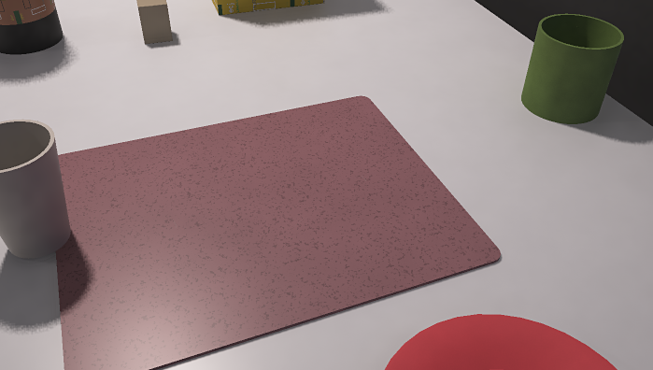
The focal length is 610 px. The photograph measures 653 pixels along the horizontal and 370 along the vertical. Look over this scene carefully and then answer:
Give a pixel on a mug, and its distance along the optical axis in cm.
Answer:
[570,69], 62.9 cm

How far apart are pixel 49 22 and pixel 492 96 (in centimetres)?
56.2

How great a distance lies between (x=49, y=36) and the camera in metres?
0.78

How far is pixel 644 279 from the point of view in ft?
1.61

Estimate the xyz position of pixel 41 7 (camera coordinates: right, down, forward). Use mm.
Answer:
(-354, -220, 760)

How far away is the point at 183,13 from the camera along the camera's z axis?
0.88 meters

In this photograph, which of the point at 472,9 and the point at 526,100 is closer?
the point at 526,100

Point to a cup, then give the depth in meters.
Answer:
[19,190], 0.448 meters

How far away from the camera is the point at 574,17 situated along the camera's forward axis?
67.7 centimetres

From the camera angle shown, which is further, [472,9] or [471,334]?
[472,9]

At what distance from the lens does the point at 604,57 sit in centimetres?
61.8

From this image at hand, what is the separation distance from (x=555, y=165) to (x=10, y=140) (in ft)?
1.63

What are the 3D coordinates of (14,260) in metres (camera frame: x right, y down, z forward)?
(-0.253, 0.061, 0.501)

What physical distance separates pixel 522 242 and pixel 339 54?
0.38m

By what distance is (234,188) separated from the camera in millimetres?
570

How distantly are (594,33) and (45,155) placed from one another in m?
0.58

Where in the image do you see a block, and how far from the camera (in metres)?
(154, 19), 0.784 metres

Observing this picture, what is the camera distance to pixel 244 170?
1.940 feet

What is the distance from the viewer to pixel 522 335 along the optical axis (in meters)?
0.43

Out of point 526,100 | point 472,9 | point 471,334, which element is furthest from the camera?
point 472,9
